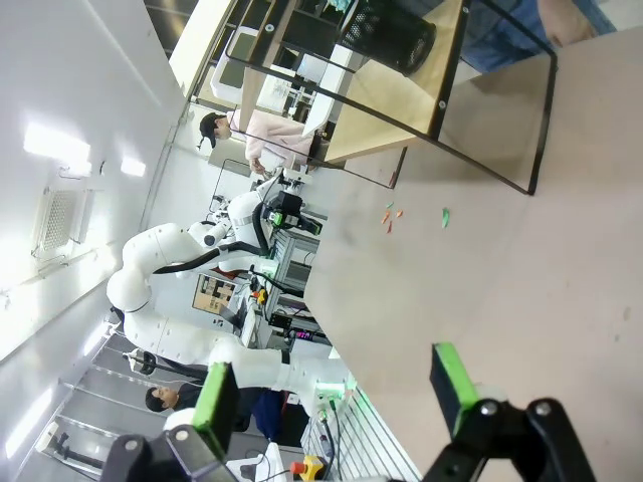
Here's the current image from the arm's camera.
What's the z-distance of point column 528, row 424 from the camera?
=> 0.082 meters
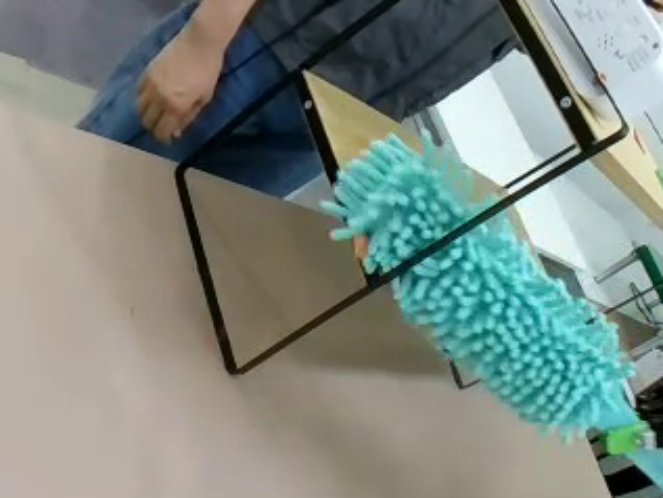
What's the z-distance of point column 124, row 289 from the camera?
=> 0.600 meters
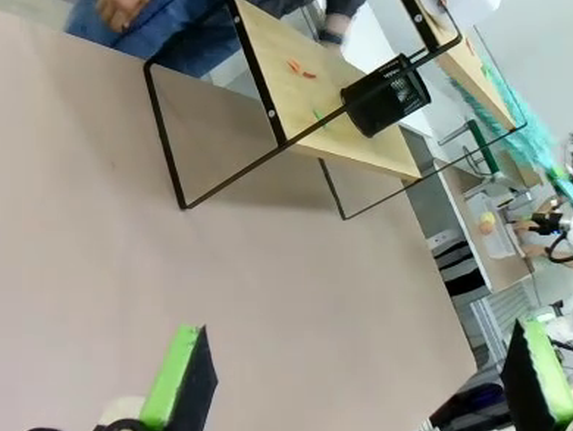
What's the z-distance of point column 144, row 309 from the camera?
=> 0.524 meters
